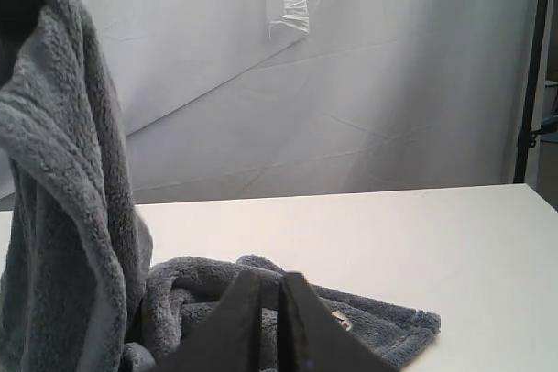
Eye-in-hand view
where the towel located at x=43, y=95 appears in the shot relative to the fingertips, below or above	Above.
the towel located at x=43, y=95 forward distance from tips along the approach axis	46 mm.
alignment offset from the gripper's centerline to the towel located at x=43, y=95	Left by 70 mm, then up by 55 mm.
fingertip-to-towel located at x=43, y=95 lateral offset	Left by 70 mm.
